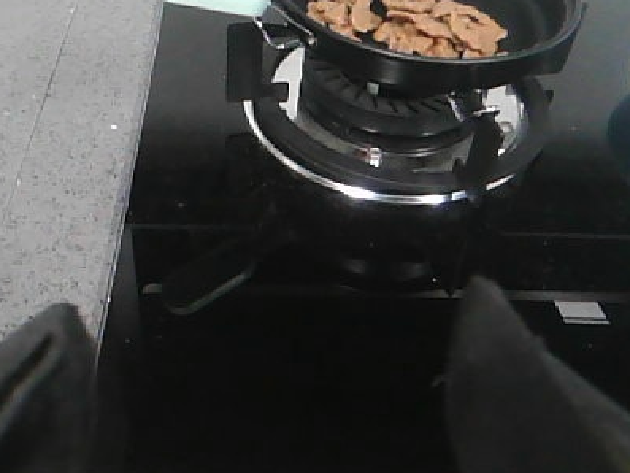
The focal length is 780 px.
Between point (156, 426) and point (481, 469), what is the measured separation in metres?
0.23

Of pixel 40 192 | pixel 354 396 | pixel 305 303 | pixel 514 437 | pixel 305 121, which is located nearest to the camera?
pixel 514 437

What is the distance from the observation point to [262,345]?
0.35 meters

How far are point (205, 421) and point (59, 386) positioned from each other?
0.23 meters

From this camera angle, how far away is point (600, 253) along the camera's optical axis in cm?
40.6

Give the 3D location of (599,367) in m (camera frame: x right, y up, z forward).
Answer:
(0.126, -0.058, 0.356)

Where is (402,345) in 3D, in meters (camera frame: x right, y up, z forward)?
(0.039, -0.049, 0.355)

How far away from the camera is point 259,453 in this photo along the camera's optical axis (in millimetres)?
313

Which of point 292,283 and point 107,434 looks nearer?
point 107,434

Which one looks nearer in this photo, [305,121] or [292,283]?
[292,283]

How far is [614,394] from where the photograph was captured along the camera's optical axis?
34.7 cm

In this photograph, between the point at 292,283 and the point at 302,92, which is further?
the point at 302,92

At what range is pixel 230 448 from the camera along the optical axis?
1.030 ft

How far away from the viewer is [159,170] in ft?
1.39

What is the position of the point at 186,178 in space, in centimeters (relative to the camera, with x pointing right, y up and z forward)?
(-7.0, 3.1, 41.9)

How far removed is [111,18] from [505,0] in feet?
0.87

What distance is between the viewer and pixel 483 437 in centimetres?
10.6

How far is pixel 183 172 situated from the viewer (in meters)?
0.42

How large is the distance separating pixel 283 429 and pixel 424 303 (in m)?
0.10

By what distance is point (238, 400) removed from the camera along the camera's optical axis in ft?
1.08

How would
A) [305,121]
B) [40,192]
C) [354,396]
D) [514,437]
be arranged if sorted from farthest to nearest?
[305,121] > [40,192] > [354,396] > [514,437]

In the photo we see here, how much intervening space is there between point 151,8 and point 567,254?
1.078 feet

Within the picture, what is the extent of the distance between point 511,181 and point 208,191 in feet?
0.55
